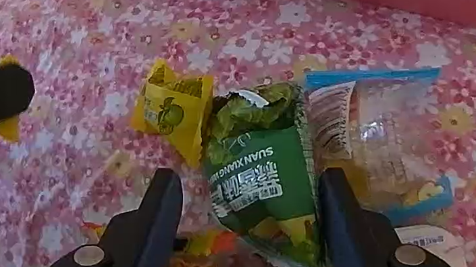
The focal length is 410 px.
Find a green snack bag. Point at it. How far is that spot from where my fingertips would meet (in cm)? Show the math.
Where the fingertips would meet: pixel (254, 185), depth ≈ 12.9 cm
Green snack bag: pixel (258, 142), depth ≈ 11.3 cm
Ahead = object depth - fingertip depth = 11.3 - 12.9 = -1.6 cm
Right of the fingertips ≈ 0.1 cm
Down from the fingertips ≈ -1.7 cm
Total distance = √(ahead² + right² + down²) = √((-1.6)² + 0.1² + (-1.7)²) = 2.3 cm
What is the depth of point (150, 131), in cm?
16.0
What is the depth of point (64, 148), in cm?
17.2
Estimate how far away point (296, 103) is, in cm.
12.2
